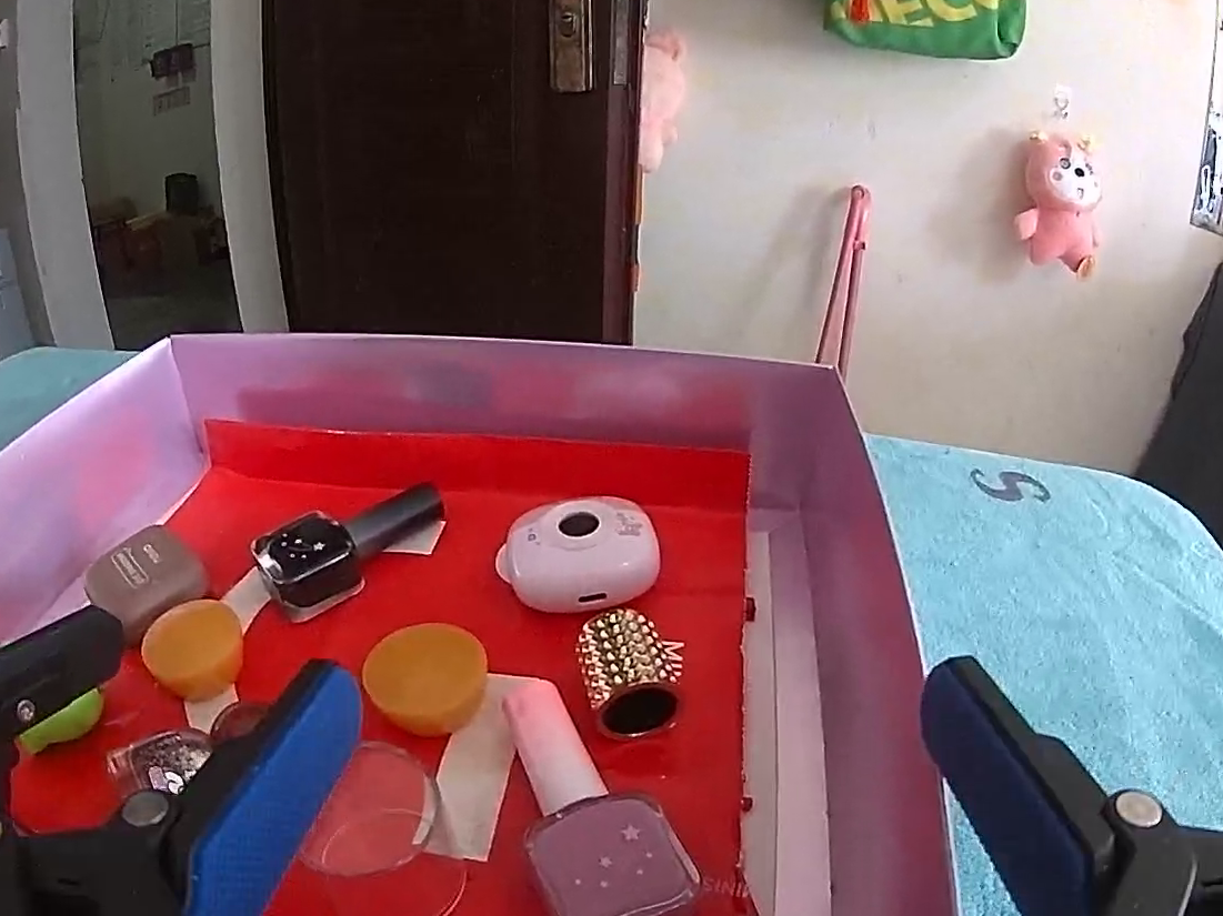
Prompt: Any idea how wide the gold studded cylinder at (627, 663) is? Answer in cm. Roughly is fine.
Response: 3 cm

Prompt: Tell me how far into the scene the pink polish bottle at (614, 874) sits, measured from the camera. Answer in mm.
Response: 129 mm

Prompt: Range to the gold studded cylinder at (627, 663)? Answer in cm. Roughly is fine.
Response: 18 cm

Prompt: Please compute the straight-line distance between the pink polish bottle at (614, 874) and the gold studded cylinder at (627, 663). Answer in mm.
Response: 60 mm

